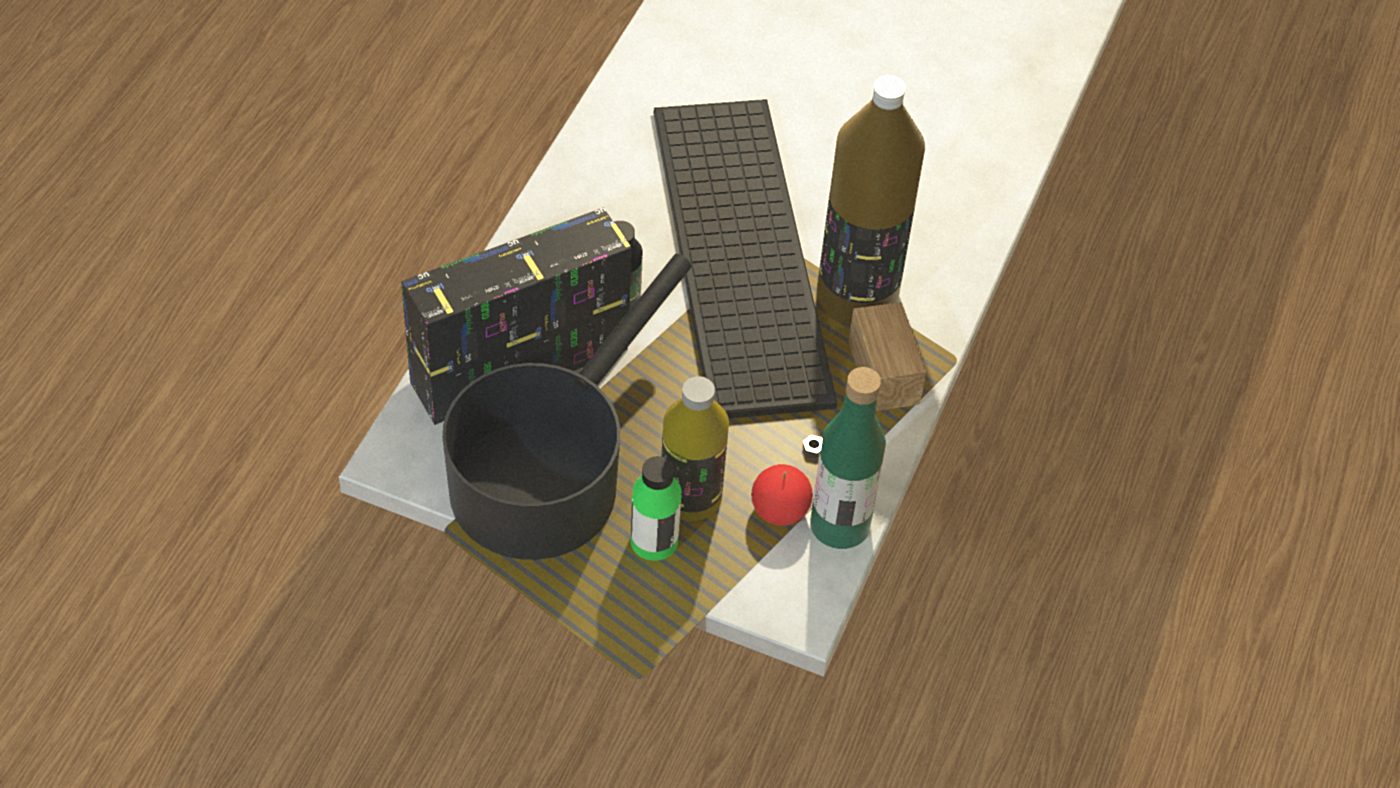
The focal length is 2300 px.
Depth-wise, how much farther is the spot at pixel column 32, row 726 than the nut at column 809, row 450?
0.63 metres
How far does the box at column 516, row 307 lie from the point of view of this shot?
2.24 metres
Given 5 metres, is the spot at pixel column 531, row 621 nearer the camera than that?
yep
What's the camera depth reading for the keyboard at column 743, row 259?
2.46 metres
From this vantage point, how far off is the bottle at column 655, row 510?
2.17 metres
